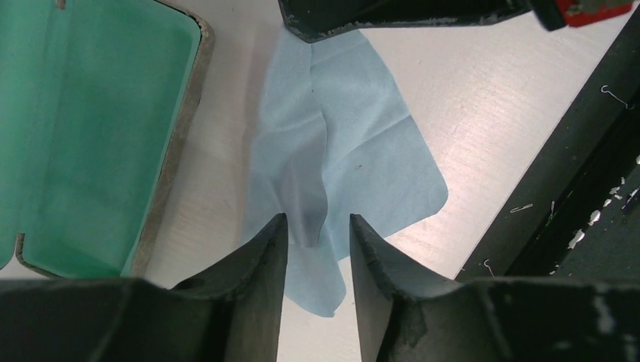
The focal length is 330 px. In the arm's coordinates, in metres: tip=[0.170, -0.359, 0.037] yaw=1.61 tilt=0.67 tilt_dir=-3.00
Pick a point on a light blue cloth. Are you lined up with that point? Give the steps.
Light blue cloth: pixel (343, 162)
Where the gripper would land if lowered straight down: (320, 211)
Offset right in the image ≈ 0.011 m
Offset up in the image ≈ 0.024 m
Image right, in the arm's axes = (cos(yaw), sin(yaw)) = (cos(1.61), sin(1.61)) = (-0.039, 0.999)
Image up, in the arm's axes = (-sin(yaw), cos(yaw)) = (-0.999, -0.039)
Move = offset right · image right + offset up · image up = 0.011 · (-0.039, 0.999) + 0.024 · (-0.999, -0.039) = (-0.024, 0.010) m
New position = tip + move = (0.170, -0.359) + (-0.024, 0.010) = (0.146, -0.349) m
Length of the move = √((-0.024)² + 0.010²) = 0.026 m
Lined up (within 0.02 m)? 0.026 ≥ 0.02, so no
